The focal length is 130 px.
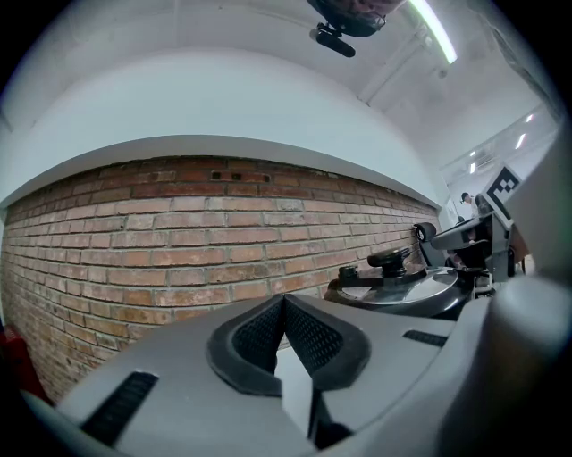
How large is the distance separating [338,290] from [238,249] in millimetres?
309

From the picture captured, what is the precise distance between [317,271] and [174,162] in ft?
2.25

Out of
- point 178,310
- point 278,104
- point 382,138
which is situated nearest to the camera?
point 178,310

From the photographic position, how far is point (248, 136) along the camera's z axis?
37.1 centimetres

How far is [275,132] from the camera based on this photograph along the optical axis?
414 millimetres

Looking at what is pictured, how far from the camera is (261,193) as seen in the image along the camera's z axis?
1.613ft

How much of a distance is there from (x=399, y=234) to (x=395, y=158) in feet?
1.94

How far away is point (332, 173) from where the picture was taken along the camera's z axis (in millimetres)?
659

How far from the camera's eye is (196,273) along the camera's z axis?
34.6cm

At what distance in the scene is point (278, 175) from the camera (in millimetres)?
541

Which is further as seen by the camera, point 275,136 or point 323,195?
point 323,195

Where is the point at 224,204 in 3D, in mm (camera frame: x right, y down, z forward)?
(-191, -82, 435)

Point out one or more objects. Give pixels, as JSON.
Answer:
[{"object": "lid", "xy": [403, 288]}]

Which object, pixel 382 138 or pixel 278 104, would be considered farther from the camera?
pixel 382 138

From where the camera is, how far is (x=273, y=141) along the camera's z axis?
400 mm

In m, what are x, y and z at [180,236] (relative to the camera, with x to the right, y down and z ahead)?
(-0.310, 0.024, 0.358)

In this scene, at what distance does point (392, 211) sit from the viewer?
78.5 cm

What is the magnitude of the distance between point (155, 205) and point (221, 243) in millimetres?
266
